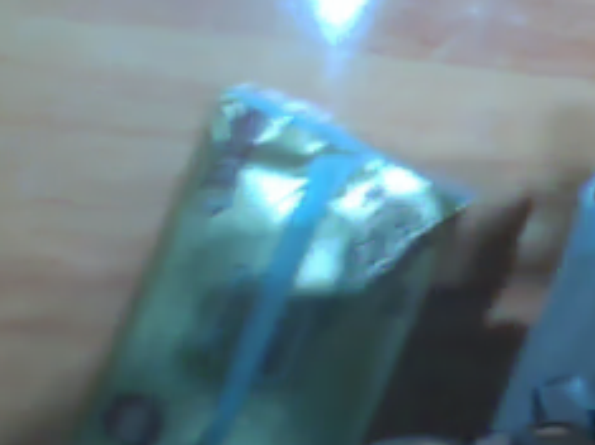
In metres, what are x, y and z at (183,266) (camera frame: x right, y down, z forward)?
(-0.034, 0.013, 0.353)

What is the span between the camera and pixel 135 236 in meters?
0.41

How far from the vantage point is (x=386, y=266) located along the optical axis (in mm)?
353

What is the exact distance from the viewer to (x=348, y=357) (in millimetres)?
358

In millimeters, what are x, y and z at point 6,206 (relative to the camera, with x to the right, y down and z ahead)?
(-98, -6, 411)

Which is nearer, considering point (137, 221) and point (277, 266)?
point (277, 266)

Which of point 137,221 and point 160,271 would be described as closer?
point 160,271

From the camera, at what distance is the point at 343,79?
1.330ft

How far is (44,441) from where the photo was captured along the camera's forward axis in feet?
1.38

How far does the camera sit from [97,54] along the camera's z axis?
0.41 metres

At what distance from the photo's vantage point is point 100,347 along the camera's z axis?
41.6 centimetres

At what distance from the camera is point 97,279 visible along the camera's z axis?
0.41 m

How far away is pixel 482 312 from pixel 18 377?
6.40 inches

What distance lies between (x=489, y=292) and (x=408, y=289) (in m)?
0.07

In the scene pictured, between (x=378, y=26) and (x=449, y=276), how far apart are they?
9.4 cm

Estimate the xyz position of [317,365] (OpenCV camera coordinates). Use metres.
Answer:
(0.006, 0.044, 0.357)

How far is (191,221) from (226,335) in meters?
0.04

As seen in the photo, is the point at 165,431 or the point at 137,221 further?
the point at 137,221

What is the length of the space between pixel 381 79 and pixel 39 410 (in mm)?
165

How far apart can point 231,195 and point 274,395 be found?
0.06 metres

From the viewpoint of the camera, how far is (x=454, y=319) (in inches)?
16.34
